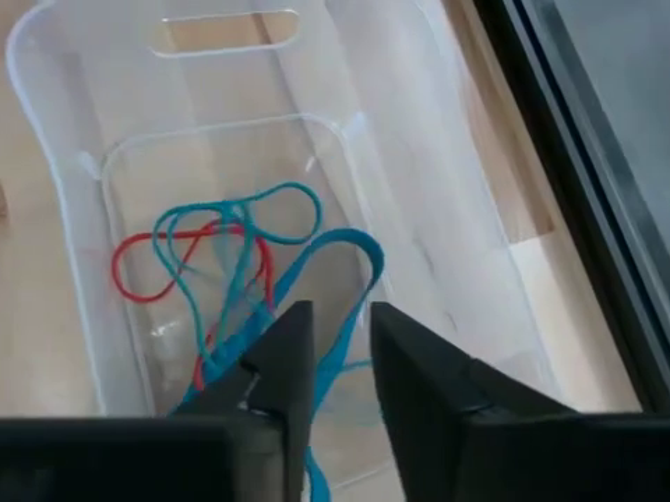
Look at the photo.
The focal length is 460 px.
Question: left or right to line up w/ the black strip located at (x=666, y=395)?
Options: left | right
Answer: right

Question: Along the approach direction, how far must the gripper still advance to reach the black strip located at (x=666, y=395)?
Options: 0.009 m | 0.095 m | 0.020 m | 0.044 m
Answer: 0.095 m

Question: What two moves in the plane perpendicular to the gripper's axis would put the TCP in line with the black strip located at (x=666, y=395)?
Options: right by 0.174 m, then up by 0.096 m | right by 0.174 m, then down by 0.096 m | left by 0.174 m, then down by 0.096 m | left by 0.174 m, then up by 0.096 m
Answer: right by 0.174 m, then down by 0.096 m

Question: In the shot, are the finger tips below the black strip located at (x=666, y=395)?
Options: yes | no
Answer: no

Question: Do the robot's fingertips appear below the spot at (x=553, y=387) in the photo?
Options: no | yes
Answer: no

